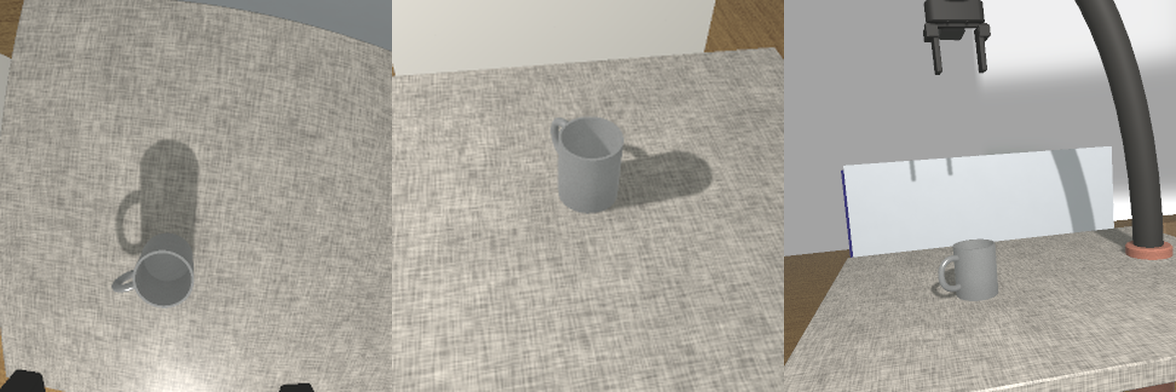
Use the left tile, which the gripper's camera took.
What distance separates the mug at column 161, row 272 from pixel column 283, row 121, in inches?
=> About 10.3 in apart.
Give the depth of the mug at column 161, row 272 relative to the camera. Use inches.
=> That's 18.3 in.
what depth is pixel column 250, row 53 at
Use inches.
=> Looks like 17.1 in.
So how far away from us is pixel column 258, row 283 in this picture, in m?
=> Estimated at 0.474 m.
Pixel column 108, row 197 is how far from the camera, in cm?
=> 45.5 cm, roughly.
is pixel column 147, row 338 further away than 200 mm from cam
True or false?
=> true
